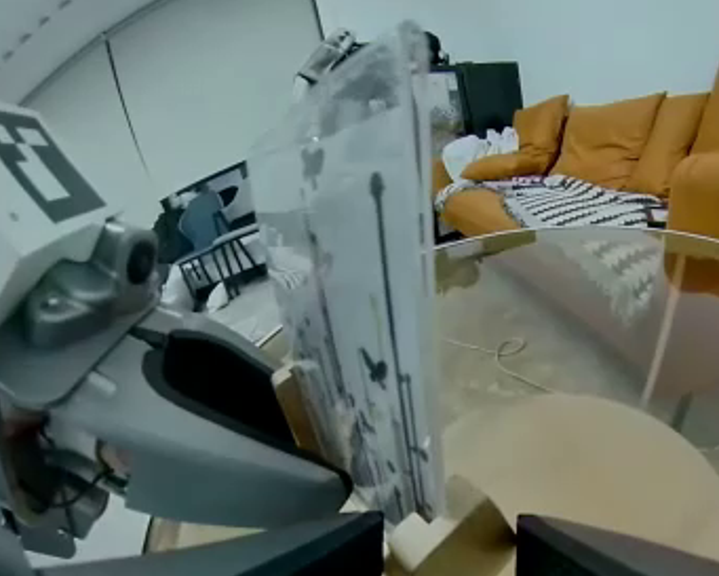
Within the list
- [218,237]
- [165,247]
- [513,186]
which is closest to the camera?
[513,186]

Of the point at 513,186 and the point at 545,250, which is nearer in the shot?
the point at 545,250

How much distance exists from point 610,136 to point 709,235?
79.5 cm

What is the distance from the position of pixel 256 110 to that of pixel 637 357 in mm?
2866

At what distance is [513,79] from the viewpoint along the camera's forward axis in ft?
5.264

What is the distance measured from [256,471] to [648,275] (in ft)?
1.611

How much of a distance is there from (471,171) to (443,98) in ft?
1.892

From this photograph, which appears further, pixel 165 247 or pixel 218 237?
pixel 165 247

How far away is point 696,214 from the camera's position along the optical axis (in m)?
0.253

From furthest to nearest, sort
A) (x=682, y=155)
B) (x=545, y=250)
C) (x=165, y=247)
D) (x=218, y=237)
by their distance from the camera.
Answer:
(x=165, y=247) > (x=218, y=237) > (x=682, y=155) > (x=545, y=250)

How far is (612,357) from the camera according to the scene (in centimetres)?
41.0

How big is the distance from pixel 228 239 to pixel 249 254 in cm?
34.5

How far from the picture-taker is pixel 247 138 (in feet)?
8.351

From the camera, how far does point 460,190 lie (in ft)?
4.698

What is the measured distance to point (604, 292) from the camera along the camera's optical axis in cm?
41.0

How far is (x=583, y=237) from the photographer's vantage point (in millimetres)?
366

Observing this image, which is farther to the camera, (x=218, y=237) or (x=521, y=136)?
(x=218, y=237)

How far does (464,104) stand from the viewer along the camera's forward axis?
167.5cm

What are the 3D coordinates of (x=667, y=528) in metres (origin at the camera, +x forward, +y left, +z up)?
(0.165, -0.307, -0.239)

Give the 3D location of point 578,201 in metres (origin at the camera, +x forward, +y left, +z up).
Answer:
(0.721, -0.558, 0.258)

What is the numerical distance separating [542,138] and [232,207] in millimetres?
2128

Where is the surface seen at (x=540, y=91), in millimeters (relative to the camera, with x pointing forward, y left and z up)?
(1427, -866, 1084)

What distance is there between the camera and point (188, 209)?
252.8 centimetres
